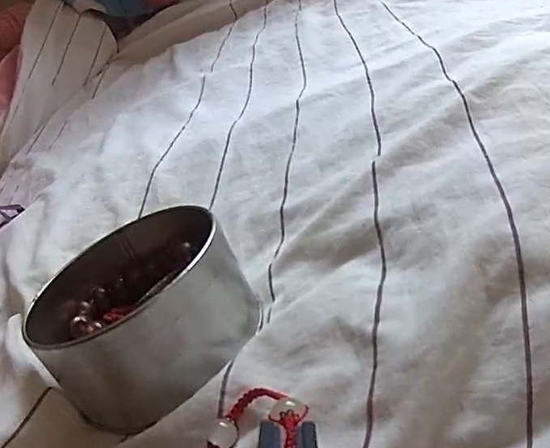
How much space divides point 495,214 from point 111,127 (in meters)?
0.454

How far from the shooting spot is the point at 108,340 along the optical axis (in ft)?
0.531

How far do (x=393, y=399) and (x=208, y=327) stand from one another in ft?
0.245

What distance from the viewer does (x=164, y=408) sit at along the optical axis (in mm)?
176

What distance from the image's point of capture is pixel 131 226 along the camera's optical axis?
0.246 metres

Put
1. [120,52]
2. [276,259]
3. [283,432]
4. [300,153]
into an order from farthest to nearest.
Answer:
[120,52]
[300,153]
[276,259]
[283,432]

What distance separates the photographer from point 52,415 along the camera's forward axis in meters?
0.195

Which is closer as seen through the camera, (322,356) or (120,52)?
(322,356)

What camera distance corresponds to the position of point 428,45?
37.0cm

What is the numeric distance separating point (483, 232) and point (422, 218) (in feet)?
0.103

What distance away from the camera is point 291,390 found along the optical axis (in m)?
0.159

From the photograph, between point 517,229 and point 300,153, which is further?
point 300,153

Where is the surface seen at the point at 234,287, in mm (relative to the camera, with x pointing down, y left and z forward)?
(25, 16, 197)

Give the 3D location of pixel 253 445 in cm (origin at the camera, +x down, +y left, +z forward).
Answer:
(7.0, 0.7, 14.8)

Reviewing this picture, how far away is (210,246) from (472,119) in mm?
155

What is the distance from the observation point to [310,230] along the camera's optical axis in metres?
0.233

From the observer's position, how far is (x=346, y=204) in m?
0.231

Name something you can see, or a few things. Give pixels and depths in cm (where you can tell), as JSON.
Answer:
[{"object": "tin", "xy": [157, 326], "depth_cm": 16.7}, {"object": "red bracelet", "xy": [241, 415]}]
